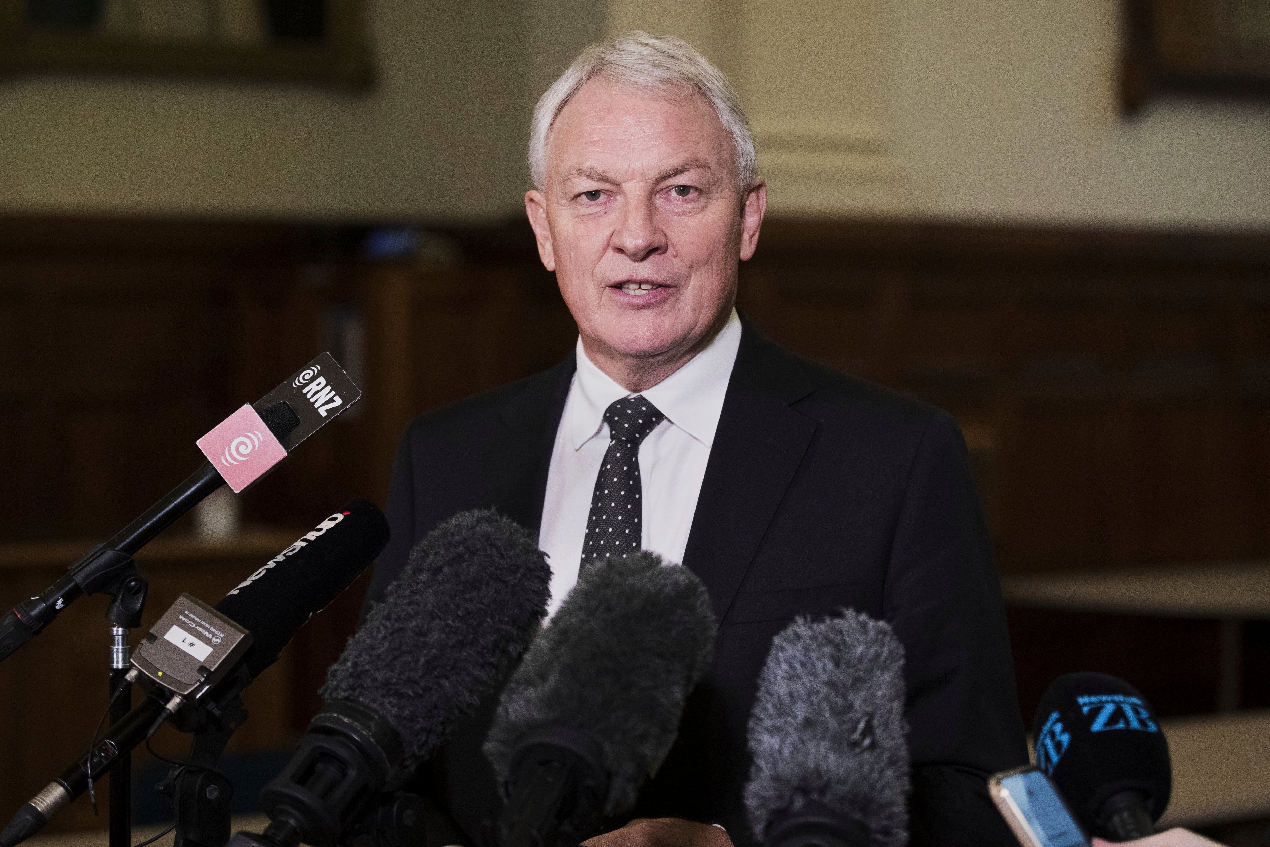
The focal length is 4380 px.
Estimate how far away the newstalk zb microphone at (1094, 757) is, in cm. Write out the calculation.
Opposite edges: (1104, 673), (1105, 839)
True size parallel to the image plane ~ 10.6 cm
Apparent size = sqrt((1105 - 1104)**2 + (839 - 673)**2) = 166 px
Depth = focal length * true size / apparent size = 4380 * 10.6 / 166 = 279.7 cm
